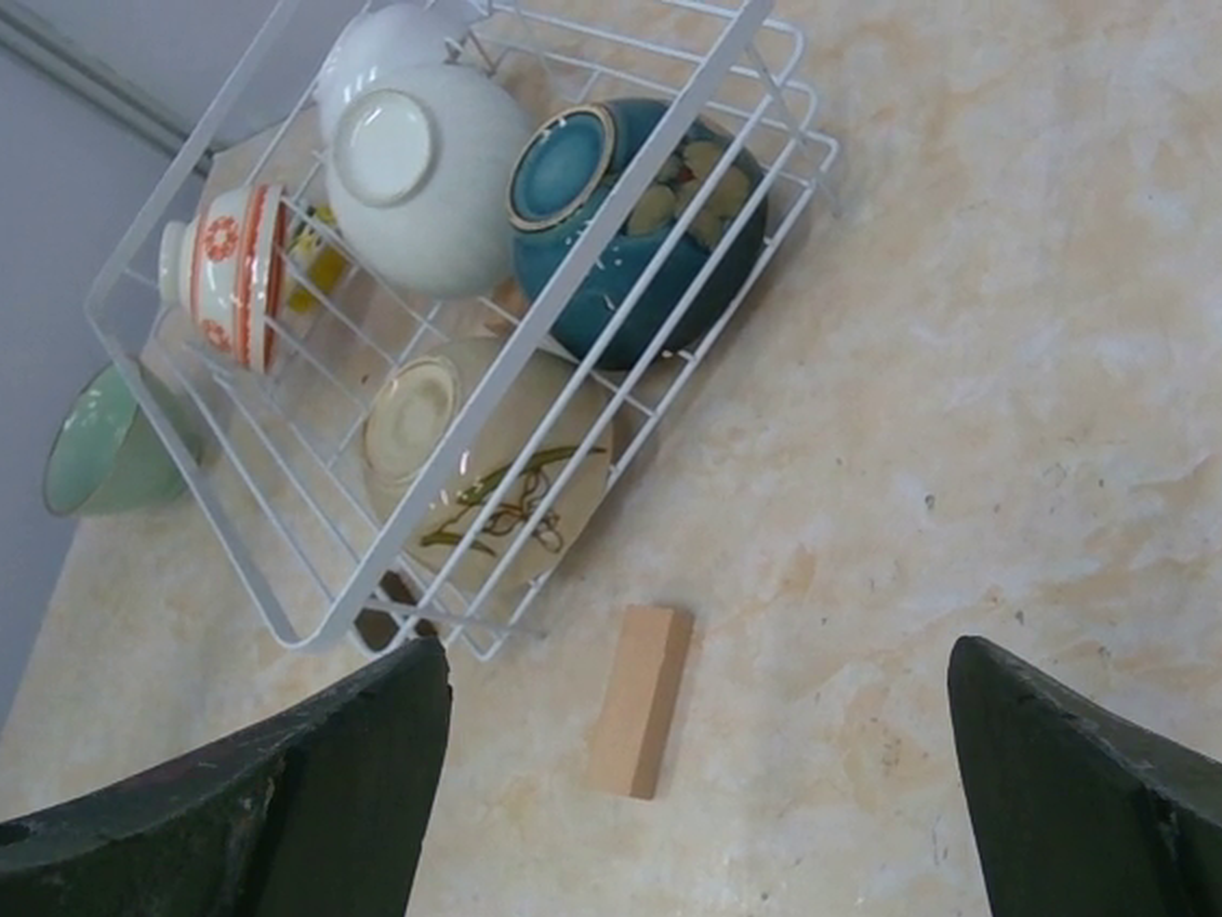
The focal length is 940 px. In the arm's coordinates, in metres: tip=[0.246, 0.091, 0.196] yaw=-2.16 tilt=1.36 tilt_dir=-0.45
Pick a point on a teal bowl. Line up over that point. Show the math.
Teal bowl: at (578, 152)
Spot straight below the gripper: (1031, 814)
Error right in the picture ≈ -0.120 m
Error up in the picture ≈ 0.258 m
Picture right, in the arm's axes = (cos(yaw), sin(yaw)) = (cos(-2.16), sin(-2.16)) = (-0.556, -0.831)
Picture up, in the arm's axes = (-sin(yaw), cos(yaw)) = (0.831, -0.556)
Move = error right × picture right + error up × picture up = -0.120 × (-0.556, -0.831) + 0.258 × (0.831, -0.556) = (0.281, -0.044) m
Target = tip + move = (0.246, 0.091) + (0.281, -0.044) = (0.527, 0.047) m
Distance to move = √(0.281² + (-0.044)²) = 0.284 m
Lined up before the move (within 0.02 m)? 0.284 ≥ 0.02, so no
